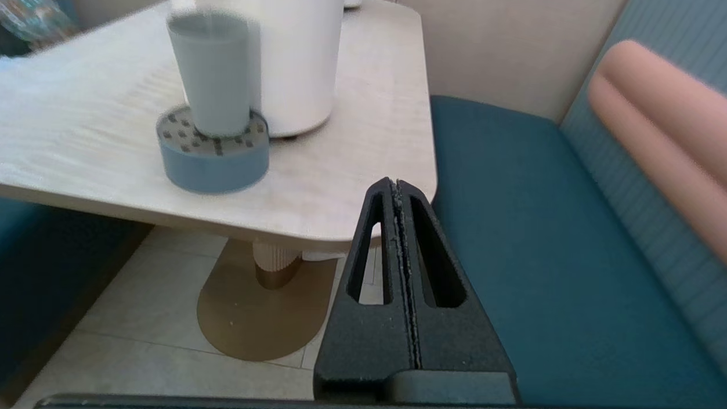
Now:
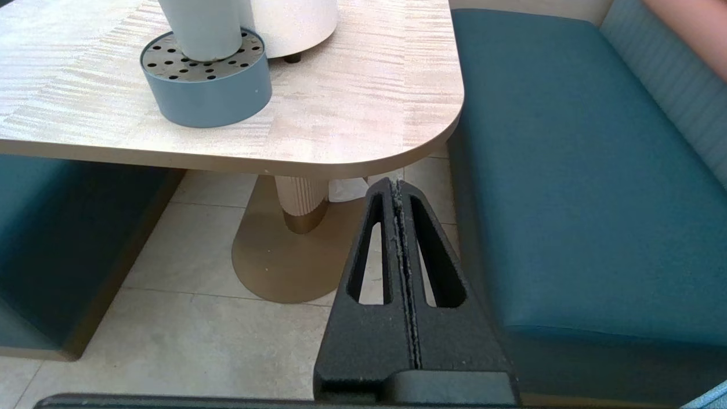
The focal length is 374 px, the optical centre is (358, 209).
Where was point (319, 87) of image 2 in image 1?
[311, 167]
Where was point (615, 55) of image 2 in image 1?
[572, 153]
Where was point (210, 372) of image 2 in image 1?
out of view
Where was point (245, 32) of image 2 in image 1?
[252, 114]
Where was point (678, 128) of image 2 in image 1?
[623, 224]
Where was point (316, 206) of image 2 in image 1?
[289, 263]
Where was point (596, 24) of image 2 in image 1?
[557, 123]
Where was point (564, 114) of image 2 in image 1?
[526, 202]
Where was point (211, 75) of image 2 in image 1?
[219, 151]
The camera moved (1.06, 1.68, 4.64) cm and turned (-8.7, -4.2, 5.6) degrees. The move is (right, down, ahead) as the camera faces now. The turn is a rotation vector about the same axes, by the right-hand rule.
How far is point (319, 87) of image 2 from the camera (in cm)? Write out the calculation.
In image 1: (311, 167)
Lens distortion: small
Corrected for the turn = (311, 167) rotated by (8.7, 4.2, -5.6) degrees = (331, 112)
Parallax in y = 112 − 87 = 25 px
Pixels from centre = 112 − 209 = -97 px
Depth = (focal length × move down − pixels from centre × move ahead) / parallax = (374 × 1.68 − (-97) × 4.64) / 25 = (628.32 − (-450.08)) / 25 = 1078.4 / 25 = 43.1 cm
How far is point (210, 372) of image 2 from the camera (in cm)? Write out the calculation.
In image 1: out of view, so can't triangulate
Estimated depth ≈ 94.7 cm
